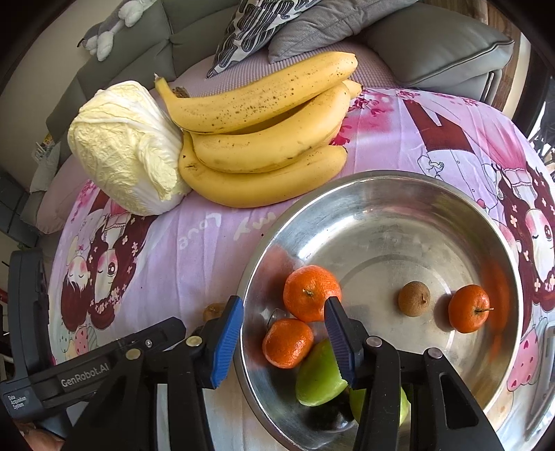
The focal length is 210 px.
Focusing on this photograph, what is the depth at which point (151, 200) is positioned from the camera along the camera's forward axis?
0.624 feet

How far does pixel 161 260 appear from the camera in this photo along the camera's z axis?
0.21 meters

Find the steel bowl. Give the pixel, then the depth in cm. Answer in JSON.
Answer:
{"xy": [381, 194], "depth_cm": 15.7}

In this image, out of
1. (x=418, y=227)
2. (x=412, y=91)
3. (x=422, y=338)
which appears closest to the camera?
(x=422, y=338)

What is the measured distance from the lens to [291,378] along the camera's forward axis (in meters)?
0.14

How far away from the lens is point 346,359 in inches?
2.97

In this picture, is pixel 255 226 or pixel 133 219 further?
pixel 133 219

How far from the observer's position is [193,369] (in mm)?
63

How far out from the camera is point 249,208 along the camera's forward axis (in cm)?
21.3

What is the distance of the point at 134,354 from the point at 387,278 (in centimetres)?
17.2

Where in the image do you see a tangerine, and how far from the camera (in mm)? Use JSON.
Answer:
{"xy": [288, 343], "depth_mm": 128}

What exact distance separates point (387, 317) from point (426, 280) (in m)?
0.04

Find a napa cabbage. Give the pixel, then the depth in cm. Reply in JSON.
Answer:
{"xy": [124, 149], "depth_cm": 12.8}

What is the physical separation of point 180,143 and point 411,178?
219 millimetres

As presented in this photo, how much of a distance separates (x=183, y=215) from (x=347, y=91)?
0.732 feet

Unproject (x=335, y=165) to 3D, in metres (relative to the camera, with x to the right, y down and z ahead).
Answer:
(0.052, -0.076, 0.192)

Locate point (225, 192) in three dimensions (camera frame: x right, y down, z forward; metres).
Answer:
(-0.053, -0.050, 0.195)

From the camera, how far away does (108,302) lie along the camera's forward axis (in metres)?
0.22

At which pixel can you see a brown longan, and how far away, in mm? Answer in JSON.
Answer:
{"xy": [413, 298], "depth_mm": 122}

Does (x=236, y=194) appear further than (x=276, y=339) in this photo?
Yes

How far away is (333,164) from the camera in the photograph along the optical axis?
0.19 m
